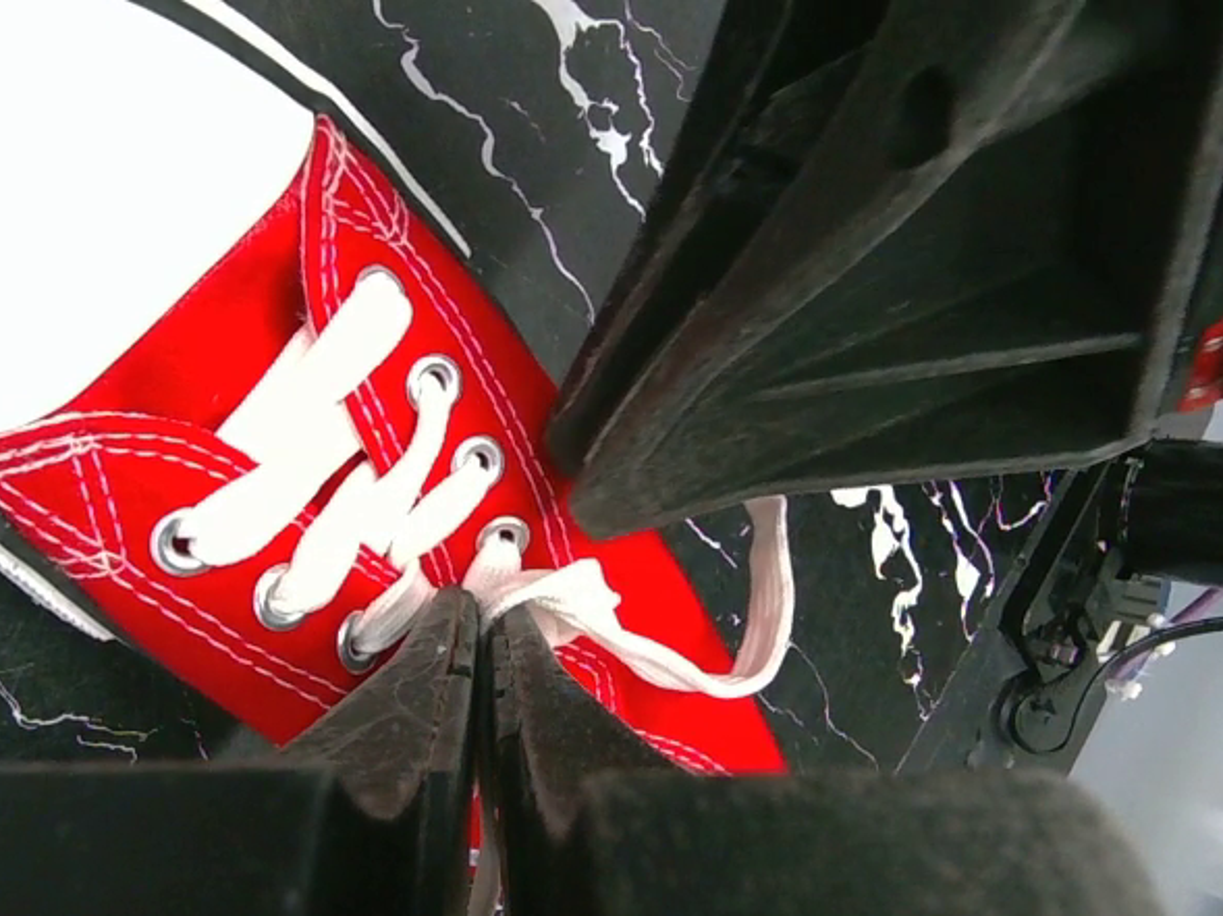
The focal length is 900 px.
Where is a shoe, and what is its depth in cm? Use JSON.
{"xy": [173, 358], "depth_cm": 11.8}
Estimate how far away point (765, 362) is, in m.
0.12
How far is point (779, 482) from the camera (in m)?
0.14
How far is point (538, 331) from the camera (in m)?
0.20
